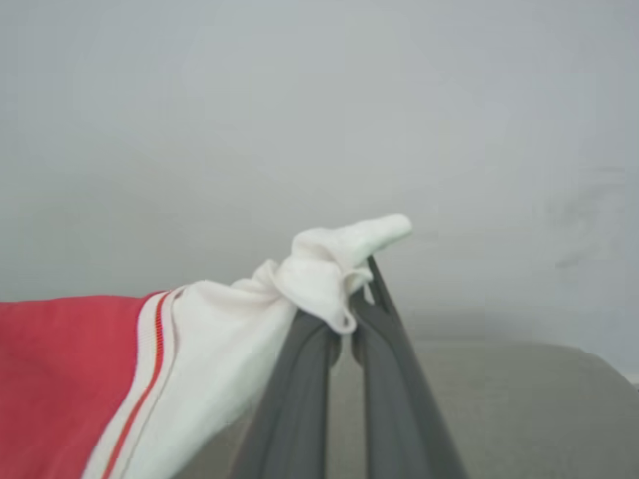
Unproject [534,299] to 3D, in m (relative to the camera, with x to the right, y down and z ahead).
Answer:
(0.342, 0.095, 0.545)

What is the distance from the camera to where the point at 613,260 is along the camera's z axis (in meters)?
0.490

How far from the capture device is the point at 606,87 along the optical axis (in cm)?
36.3

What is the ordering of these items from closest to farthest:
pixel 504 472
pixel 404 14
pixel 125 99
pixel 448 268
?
pixel 504 472 → pixel 404 14 → pixel 125 99 → pixel 448 268

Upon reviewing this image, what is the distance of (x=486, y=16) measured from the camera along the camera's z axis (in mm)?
340

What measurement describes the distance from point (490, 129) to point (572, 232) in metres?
0.204

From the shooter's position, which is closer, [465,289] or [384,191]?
[384,191]

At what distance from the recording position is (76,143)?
457 mm

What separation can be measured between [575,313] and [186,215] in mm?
627

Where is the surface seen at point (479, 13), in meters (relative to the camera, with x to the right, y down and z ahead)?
(0.159, -0.226, 0.340)

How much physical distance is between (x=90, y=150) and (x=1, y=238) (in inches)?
9.66

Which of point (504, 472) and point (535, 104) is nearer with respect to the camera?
point (504, 472)

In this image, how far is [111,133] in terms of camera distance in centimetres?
44.5

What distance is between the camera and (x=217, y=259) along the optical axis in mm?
547

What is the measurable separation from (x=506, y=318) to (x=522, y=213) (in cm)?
20.5

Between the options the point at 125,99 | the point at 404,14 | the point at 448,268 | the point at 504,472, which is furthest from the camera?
the point at 448,268

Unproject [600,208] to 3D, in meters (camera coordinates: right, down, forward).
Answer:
(0.374, -0.041, 0.445)

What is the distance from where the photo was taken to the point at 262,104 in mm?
410

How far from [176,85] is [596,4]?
0.444m

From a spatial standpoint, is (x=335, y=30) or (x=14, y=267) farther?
(x=14, y=267)

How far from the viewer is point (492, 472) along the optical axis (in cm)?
28.8

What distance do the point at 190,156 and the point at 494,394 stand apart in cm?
44.0

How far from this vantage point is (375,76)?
38.2 centimetres
